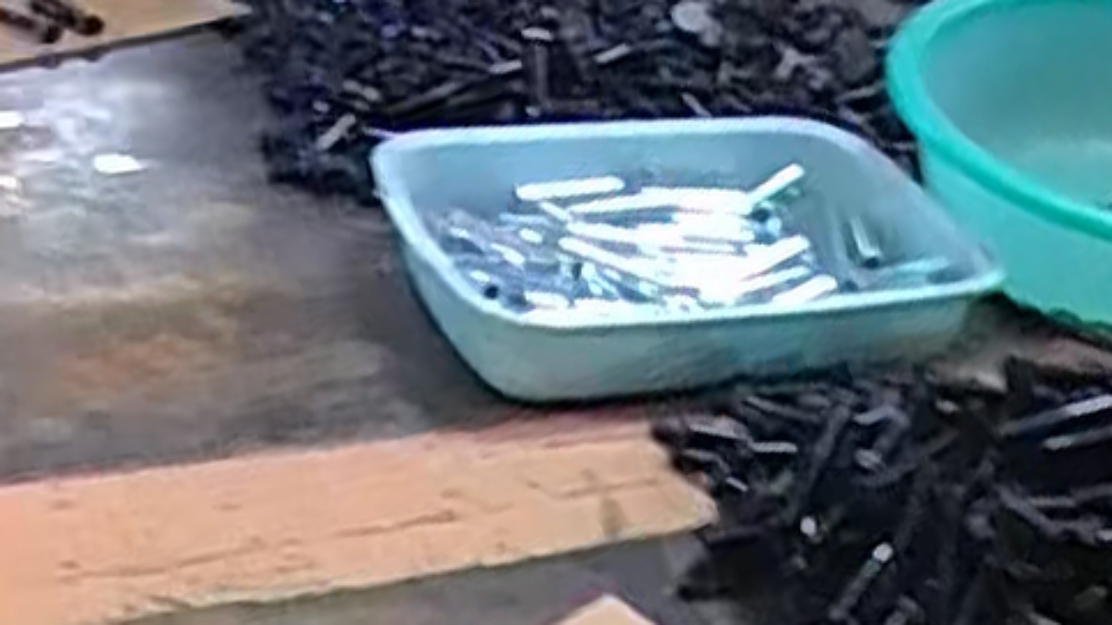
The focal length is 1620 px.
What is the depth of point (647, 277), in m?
0.89
